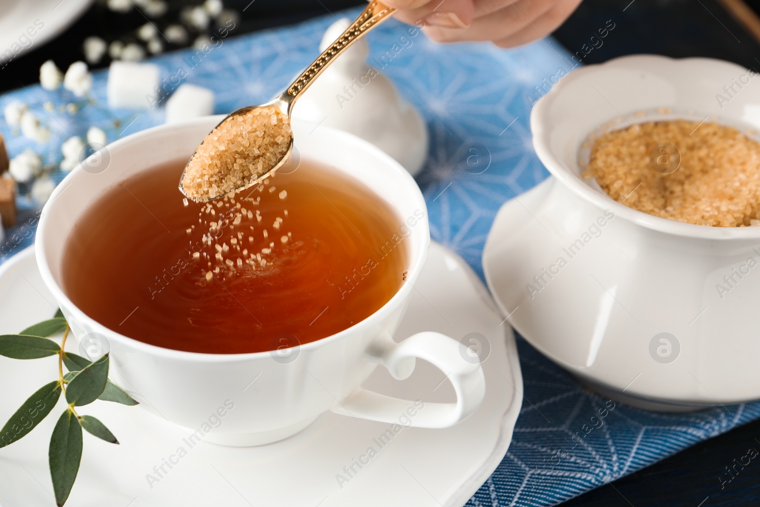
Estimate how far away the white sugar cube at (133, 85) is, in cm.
66.2
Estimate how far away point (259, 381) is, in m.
0.505
